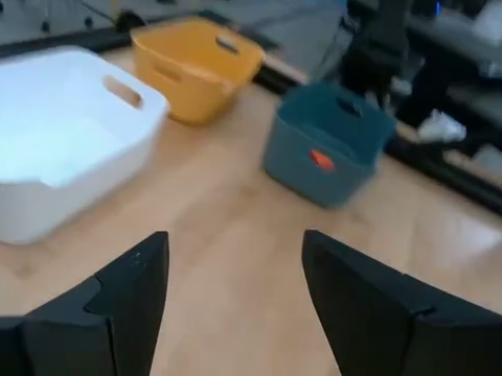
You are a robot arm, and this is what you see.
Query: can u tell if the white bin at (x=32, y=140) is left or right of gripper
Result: Left.
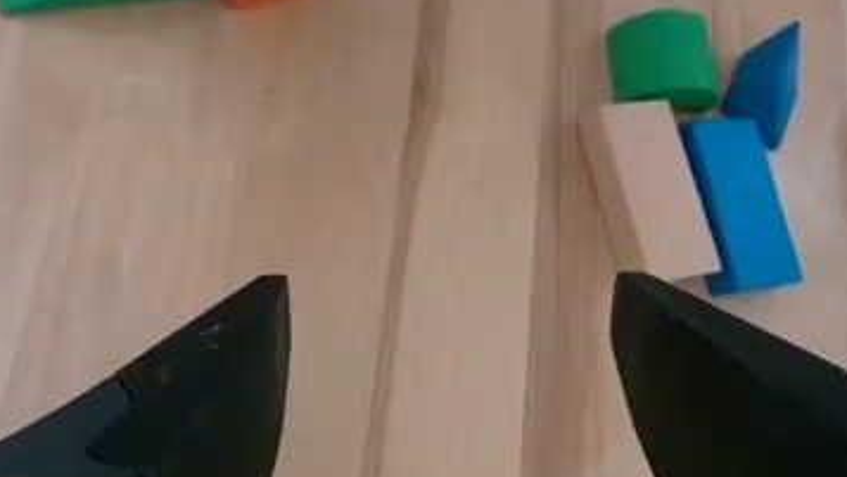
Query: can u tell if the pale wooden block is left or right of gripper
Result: Right.
